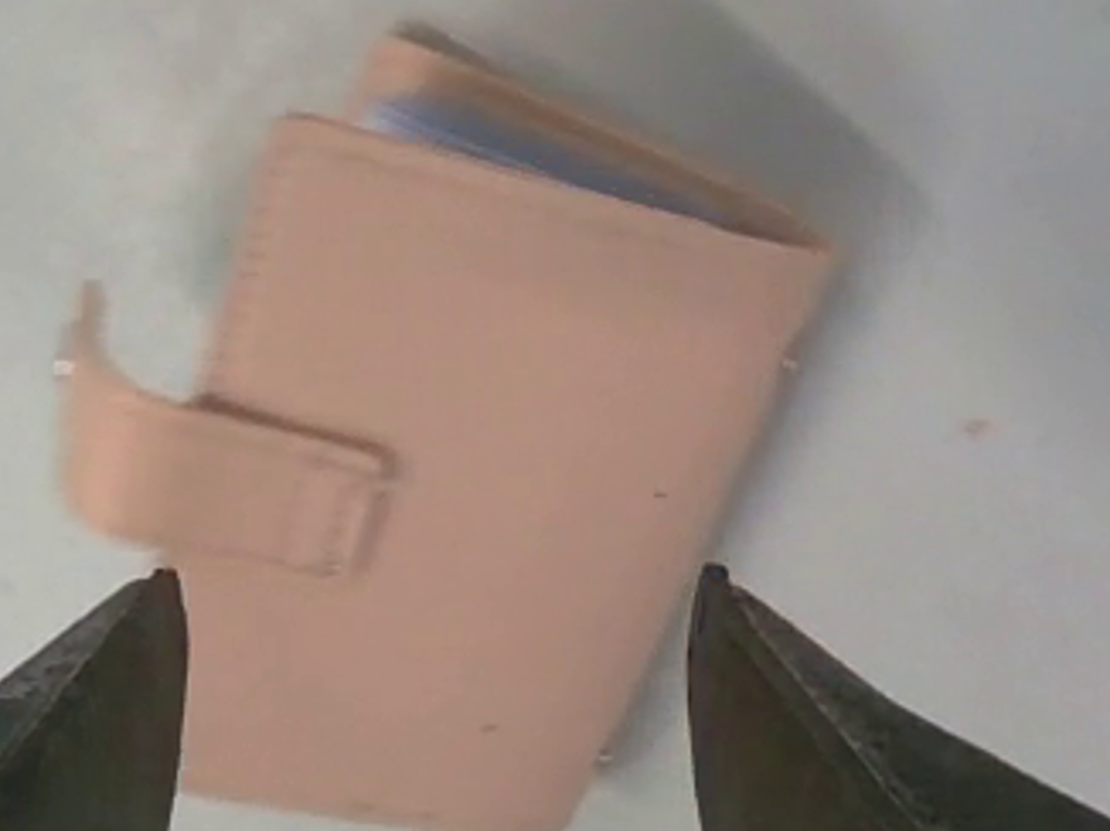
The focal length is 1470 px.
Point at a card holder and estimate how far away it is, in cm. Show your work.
Location: (430, 485)
Edges: (220, 795), (548, 99)
Apparent size = √((548 − 220)² + (795 − 99)²) = 769 px
Physical size ≈ 11.4 cm
Depth = focal length × physical size / apparent size = 1470 × 11.4 / 769 = 21.8 cm
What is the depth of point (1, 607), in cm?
29.0
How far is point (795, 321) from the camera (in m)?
0.19
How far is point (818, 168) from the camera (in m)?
0.20
